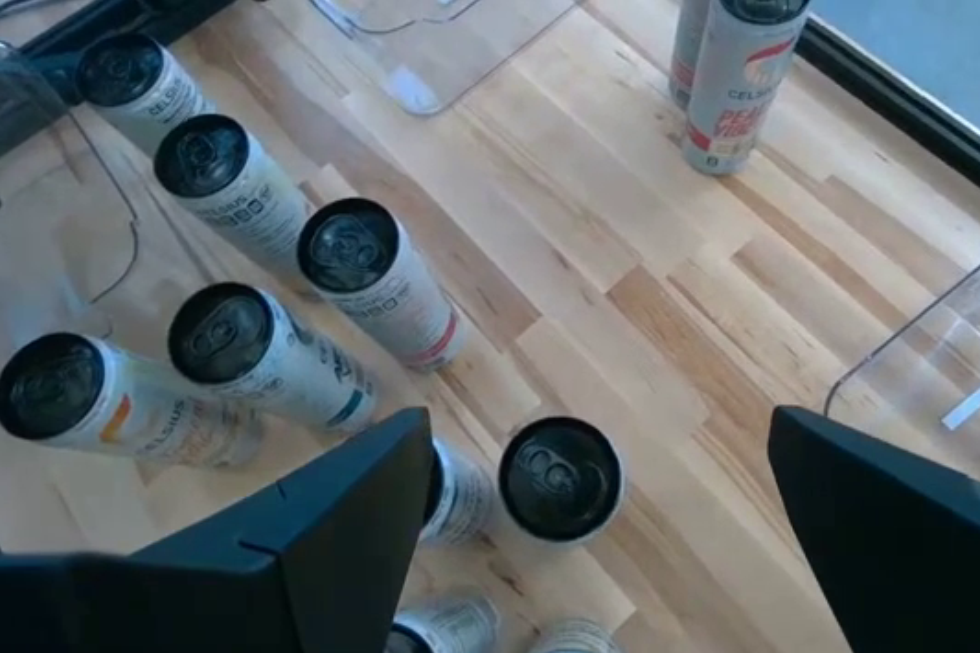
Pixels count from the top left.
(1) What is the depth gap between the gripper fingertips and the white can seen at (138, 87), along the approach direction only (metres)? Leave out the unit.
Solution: 0.281
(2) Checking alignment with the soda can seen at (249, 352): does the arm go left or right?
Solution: left
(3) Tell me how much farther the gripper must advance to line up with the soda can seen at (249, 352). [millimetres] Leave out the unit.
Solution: 174
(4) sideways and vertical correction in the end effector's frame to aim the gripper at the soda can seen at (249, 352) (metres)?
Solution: 0.160 to the left; 0.059 down
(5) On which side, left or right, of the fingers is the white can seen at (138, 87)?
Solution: left
